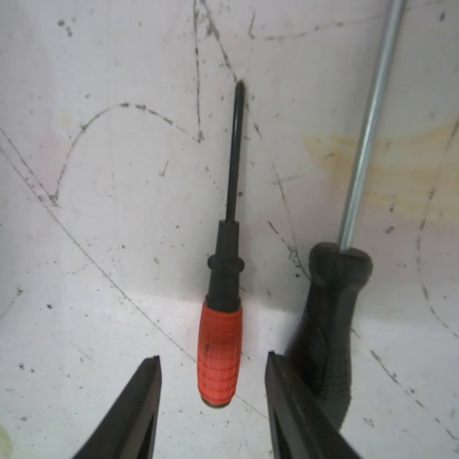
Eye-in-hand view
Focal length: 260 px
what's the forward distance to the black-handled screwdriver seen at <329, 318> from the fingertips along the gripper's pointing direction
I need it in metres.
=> 0.008 metres.
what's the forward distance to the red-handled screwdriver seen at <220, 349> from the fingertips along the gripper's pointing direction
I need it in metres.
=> 0.009 metres.
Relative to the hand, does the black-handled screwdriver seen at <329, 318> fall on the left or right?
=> Right.
